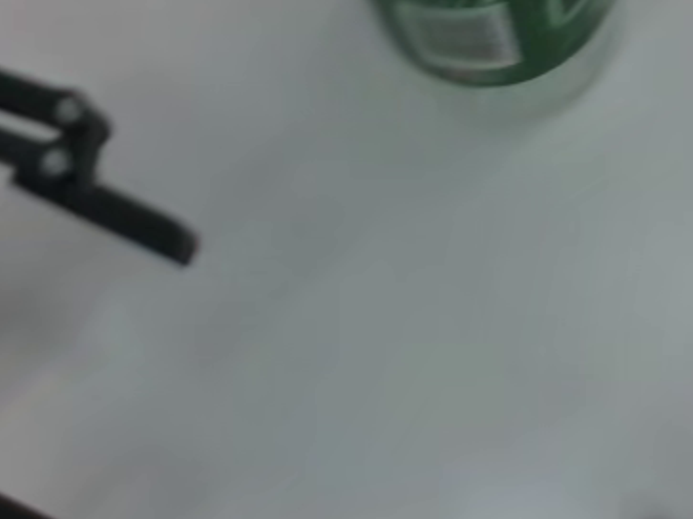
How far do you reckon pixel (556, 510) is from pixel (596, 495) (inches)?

0.4 in

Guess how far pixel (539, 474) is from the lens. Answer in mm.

265 mm

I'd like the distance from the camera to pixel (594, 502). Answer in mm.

261 mm

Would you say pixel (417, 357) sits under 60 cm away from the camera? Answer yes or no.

Yes

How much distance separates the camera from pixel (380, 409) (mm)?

278 mm

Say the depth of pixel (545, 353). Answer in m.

0.271 m

